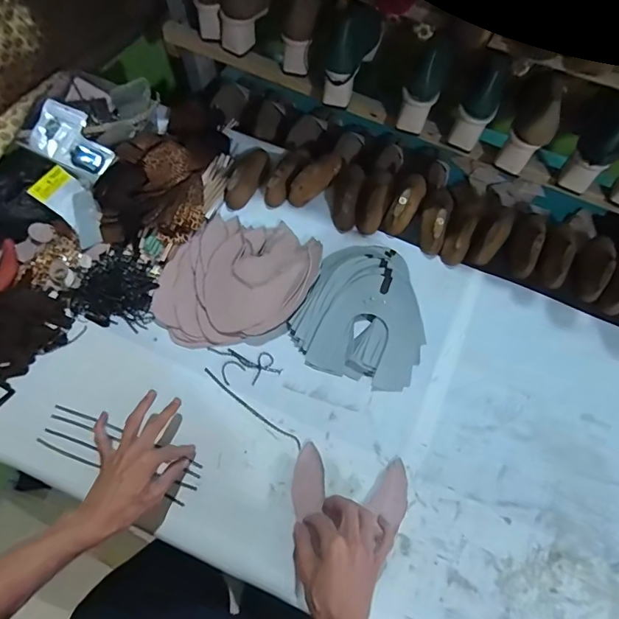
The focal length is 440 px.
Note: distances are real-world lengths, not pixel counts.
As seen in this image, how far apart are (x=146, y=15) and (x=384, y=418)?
1053 mm

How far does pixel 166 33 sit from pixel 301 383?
708 millimetres

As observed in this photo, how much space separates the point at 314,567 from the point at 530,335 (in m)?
0.49

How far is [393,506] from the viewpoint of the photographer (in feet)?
2.01

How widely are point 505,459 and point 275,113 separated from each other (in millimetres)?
821

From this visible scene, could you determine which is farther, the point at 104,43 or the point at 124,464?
the point at 104,43

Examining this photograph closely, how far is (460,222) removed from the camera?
768 millimetres

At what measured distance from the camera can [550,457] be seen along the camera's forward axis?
64.7 cm

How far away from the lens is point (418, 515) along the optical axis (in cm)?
61.2

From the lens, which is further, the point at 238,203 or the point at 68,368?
the point at 238,203

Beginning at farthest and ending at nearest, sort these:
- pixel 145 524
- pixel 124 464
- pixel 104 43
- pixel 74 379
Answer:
pixel 104 43 > pixel 74 379 > pixel 145 524 > pixel 124 464

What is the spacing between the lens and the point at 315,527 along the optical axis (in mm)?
539

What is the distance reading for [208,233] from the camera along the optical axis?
763 millimetres

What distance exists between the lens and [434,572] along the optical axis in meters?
0.58

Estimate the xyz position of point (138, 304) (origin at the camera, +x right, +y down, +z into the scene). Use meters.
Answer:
(-0.280, -0.008, 0.720)

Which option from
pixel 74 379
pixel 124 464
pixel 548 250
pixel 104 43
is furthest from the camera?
pixel 104 43

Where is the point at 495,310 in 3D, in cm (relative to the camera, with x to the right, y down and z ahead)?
(31.3, 0.2, 73.9)

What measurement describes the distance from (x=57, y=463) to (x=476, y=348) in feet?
2.16

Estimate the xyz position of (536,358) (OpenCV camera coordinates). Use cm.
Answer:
(36.6, 7.9, 70.9)

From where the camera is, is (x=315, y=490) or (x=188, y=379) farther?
(x=188, y=379)

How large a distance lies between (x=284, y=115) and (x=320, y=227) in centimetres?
37.0

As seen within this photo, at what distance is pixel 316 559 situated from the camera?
1.697 ft

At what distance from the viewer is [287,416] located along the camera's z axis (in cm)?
66.3
